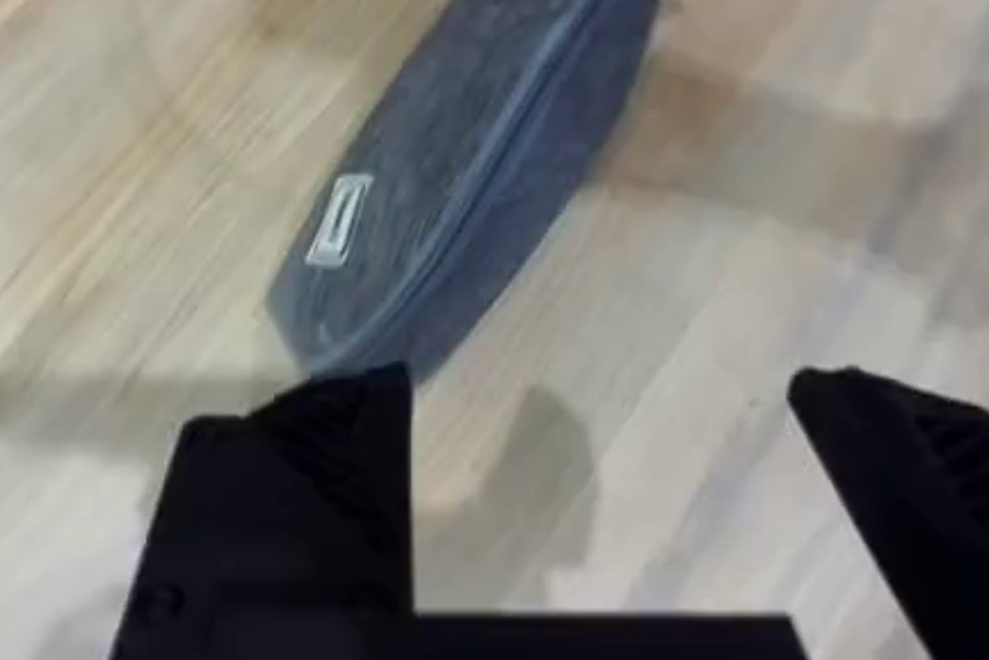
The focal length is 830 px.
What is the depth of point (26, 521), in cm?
32.2
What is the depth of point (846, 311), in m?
0.421
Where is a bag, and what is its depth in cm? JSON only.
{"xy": [467, 133], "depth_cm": 29.7}
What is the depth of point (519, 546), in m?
0.365
